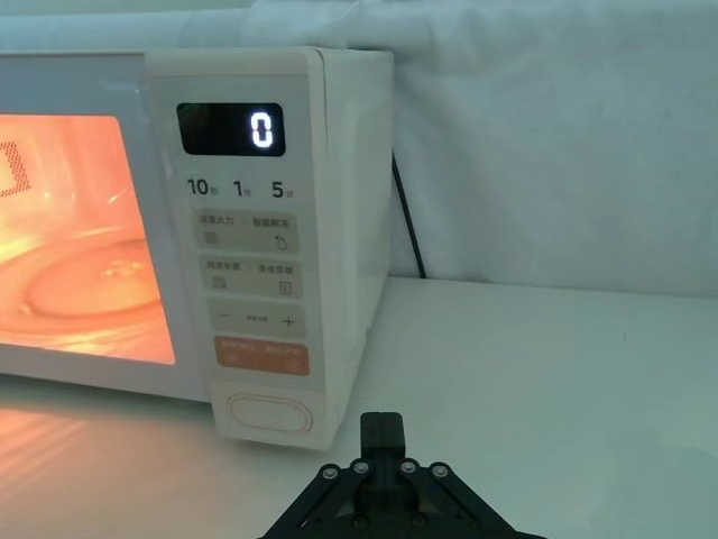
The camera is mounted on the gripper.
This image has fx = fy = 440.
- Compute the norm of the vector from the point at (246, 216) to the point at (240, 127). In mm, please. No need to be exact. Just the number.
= 44
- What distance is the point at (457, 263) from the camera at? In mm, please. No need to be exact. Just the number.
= 534
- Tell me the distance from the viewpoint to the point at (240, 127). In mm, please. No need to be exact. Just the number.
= 205
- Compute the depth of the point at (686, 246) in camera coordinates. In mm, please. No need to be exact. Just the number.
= 465
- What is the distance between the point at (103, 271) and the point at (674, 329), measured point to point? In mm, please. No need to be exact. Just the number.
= 579
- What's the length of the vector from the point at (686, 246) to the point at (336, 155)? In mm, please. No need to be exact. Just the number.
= 431
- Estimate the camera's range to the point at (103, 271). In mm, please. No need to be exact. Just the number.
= 448
